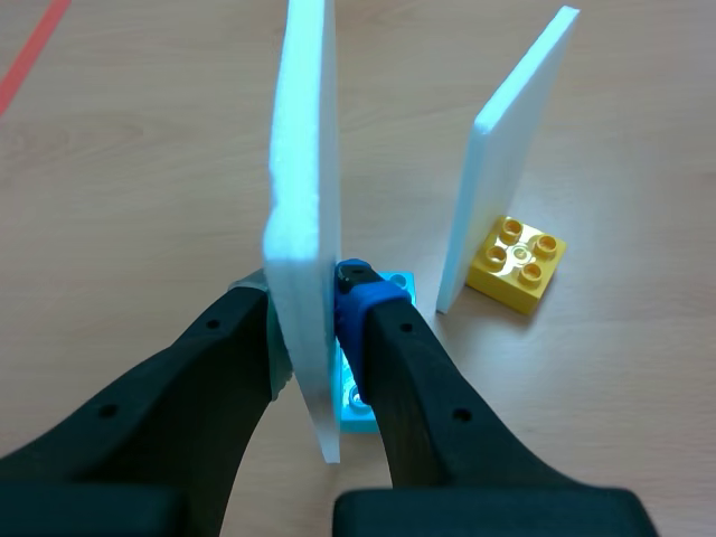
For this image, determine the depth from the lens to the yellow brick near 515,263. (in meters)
~0.192 m.
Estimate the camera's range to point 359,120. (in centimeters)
~28.1 cm.
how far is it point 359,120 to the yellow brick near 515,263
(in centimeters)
~14.6 cm.
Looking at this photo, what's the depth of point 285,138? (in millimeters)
~75 mm.
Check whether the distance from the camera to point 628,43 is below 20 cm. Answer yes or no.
No.
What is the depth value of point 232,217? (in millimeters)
~252 mm.
